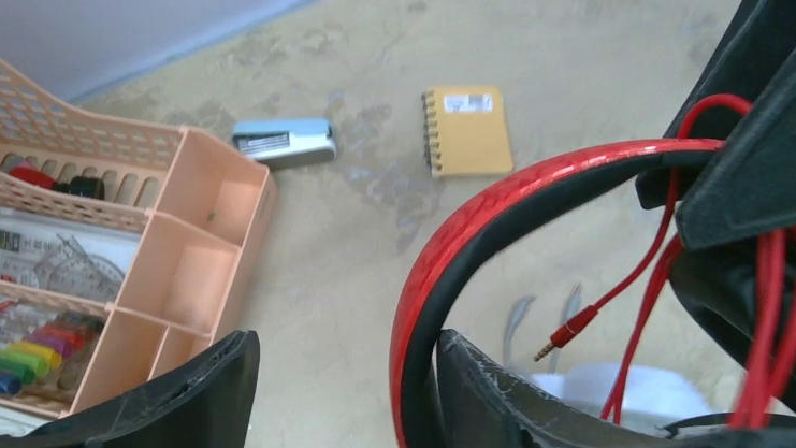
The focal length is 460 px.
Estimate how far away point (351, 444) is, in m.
0.384
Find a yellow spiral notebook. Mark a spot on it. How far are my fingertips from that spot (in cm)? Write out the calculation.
Where the fingertips would meet: at (346, 340), depth ≈ 14.8 cm
Yellow spiral notebook: at (466, 139), depth ≈ 47.0 cm
Ahead = object depth − fingertip depth = 47.0 − 14.8 = 32.2 cm
Right of the fingertips ≈ 10.5 cm
Down from the fingertips ≈ -15.0 cm
Straight-line distance = √(ahead² + right² + down²) = √(32.2² + 10.5² + (-15.0)²) = 37.0 cm
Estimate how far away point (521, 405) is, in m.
0.090
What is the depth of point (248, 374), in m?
0.143
